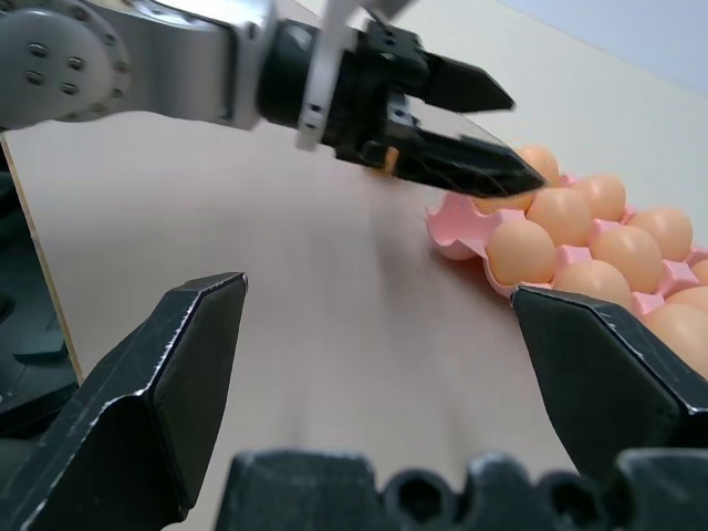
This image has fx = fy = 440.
What's the range from the camera to point [416, 205]?
(1) 52.7 cm
(2) 33.5 cm
(3) 21.3 cm
(4) 13.5 cm
-> (2)
What is the depth separation between point [564, 397] and point [465, 142], the farther of the two?
(1) 12.0 cm
(2) 117.2 cm
(3) 25.6 cm
(4) 54.8 cm
-> (1)
Say the depth of point [660, 242].
(1) 27.1 cm
(2) 17.5 cm
(3) 7.3 cm
(4) 11.3 cm
-> (1)
